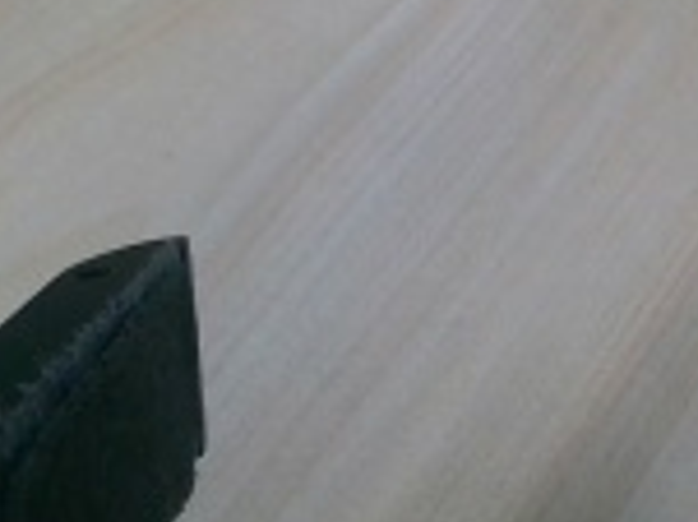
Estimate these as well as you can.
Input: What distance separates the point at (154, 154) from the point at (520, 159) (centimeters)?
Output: About 6.2 cm.
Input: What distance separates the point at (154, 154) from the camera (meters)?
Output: About 0.175 m.
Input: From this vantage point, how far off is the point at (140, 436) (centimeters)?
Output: About 8.5 cm.
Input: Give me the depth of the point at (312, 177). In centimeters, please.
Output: About 17.1 cm.
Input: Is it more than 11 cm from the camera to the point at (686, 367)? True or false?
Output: True.
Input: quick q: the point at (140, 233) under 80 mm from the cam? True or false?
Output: False.
